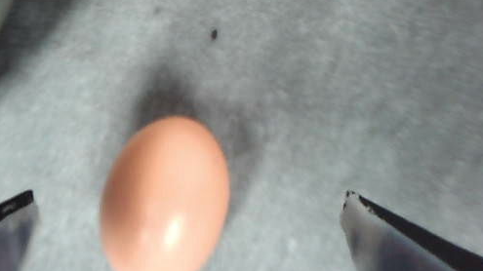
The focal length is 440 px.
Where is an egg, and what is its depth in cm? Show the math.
Position in the image: (166, 201)
Endpoints: (106, 184), (223, 223)
Size in the image = √((223 - 106)² + (223 - 184)²) = 123 px
Physical size ≈ 4.2 cm
Depth = focal length · physical size / size in the image = 440 · 4.2 / 123 = 15.0 cm
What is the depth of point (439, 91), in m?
0.165
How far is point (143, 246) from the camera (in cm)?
14.1
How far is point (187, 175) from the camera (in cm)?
14.0
